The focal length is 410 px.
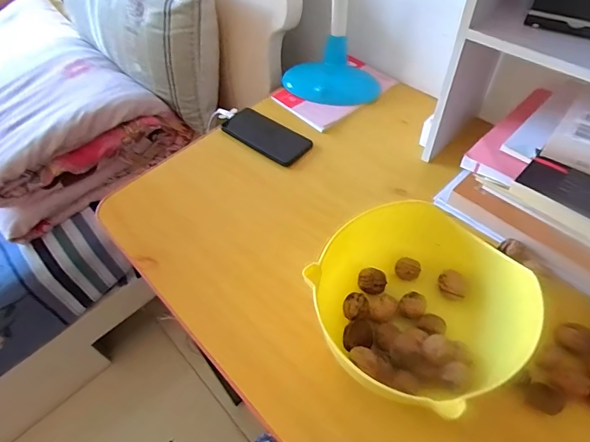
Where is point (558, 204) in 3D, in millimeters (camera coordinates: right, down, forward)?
(289, -19, 459)

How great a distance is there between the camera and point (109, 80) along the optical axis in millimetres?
871

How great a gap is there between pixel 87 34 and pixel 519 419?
49.58 inches

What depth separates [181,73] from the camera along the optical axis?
86.4 centimetres

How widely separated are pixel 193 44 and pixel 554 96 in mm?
637

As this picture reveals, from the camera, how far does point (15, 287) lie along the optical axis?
2.753 ft

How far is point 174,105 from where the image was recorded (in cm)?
92.3

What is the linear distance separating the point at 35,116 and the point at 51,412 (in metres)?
0.805

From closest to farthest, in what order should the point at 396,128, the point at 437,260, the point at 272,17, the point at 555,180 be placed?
the point at 555,180 → the point at 437,260 → the point at 396,128 → the point at 272,17

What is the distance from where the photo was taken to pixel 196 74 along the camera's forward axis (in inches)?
33.55

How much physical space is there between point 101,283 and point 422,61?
35.12 inches

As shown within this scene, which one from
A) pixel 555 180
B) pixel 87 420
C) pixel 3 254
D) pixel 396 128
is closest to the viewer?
pixel 555 180

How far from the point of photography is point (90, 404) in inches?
46.48

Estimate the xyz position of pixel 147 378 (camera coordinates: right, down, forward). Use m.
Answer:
(-0.465, 0.496, 1.277)

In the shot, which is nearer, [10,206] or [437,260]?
[437,260]

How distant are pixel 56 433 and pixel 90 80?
0.971 metres

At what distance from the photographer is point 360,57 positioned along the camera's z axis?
31.15 inches

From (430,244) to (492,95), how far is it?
1.153ft

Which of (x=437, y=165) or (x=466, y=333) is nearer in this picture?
(x=466, y=333)

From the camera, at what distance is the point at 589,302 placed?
48.8 cm

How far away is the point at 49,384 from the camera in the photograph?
1048 mm

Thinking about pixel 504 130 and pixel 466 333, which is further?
pixel 504 130

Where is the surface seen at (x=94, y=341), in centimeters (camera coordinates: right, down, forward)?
(-54.0, 32.3, 107.8)
